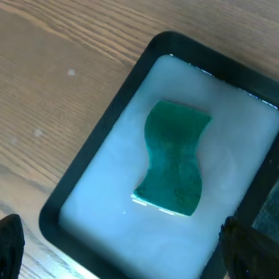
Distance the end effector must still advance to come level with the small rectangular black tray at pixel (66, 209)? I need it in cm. approximately 15.7 cm
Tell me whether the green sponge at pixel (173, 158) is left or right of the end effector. right
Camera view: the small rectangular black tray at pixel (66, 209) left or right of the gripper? left
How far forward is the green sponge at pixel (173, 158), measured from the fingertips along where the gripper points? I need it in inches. approximately 6.4 in
